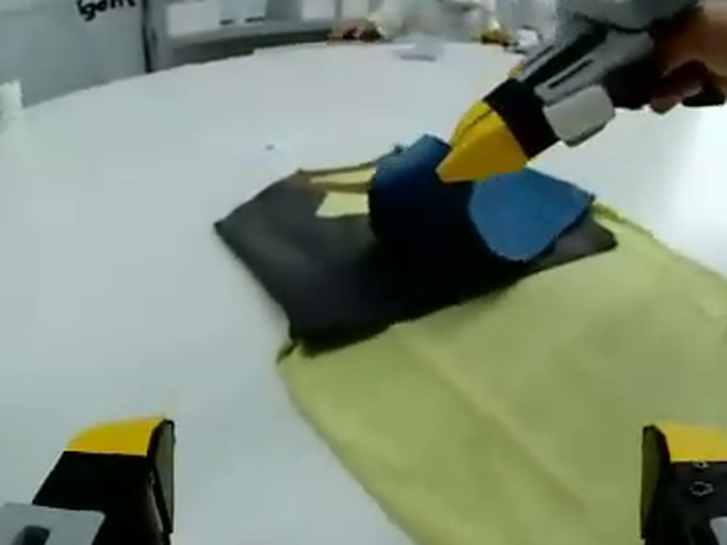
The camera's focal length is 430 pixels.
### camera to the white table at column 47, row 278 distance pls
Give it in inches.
11.0

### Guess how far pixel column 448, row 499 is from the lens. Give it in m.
0.177

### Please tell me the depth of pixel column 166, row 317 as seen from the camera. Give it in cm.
26.1

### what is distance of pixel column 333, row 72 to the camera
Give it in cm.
79.9

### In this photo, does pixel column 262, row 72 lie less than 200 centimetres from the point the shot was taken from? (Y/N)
Y

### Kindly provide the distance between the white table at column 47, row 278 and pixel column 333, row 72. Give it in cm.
68.6

